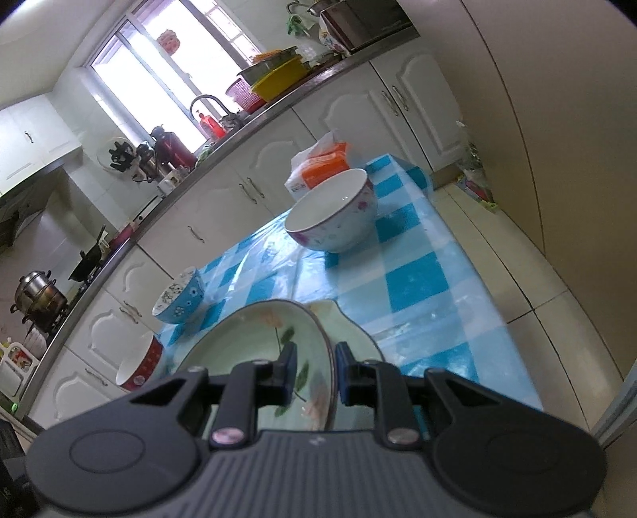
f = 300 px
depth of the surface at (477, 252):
35.5in
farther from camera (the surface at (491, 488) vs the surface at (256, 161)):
the surface at (256, 161)
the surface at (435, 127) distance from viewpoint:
43.0in
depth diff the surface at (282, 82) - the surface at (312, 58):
-9.3in
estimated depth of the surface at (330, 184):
15.0in
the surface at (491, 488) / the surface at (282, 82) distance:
51.2in
